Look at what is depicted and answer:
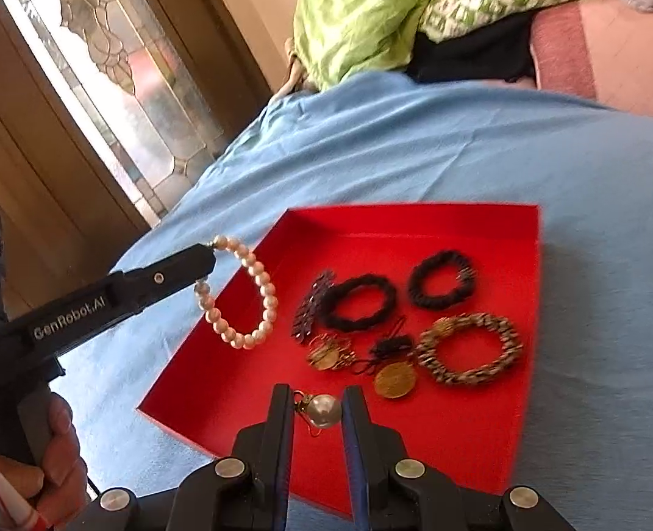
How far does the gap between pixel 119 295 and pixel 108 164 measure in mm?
896

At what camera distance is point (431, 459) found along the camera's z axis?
0.174 metres

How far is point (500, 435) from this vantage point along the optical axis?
169 millimetres

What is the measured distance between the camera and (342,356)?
0.243 meters

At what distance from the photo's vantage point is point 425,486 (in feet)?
0.223

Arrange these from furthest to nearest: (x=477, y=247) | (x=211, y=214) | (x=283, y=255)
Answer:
(x=211, y=214) > (x=283, y=255) > (x=477, y=247)

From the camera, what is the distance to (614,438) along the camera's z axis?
0.138 meters

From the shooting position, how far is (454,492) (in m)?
0.065

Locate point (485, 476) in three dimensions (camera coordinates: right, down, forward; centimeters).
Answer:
(8.3, 10.5, 15.6)

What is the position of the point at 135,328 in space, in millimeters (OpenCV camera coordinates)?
(-214, 68, 375)

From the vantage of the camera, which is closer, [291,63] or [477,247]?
[477,247]

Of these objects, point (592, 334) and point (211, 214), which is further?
point (211, 214)

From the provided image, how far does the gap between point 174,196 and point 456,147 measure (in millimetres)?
835

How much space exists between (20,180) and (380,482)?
978 mm

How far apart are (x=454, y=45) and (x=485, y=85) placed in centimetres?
13.3

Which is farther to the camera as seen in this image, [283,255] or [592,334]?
[283,255]

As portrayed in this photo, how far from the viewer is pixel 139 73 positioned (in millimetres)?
846

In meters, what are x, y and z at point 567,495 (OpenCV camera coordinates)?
(0.121, 0.109, 0.129)

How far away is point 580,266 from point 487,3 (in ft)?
1.608

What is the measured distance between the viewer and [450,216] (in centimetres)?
29.2

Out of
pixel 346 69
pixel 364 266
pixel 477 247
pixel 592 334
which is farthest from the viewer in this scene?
pixel 346 69

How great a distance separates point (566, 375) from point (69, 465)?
0.898ft

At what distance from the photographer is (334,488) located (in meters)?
0.181
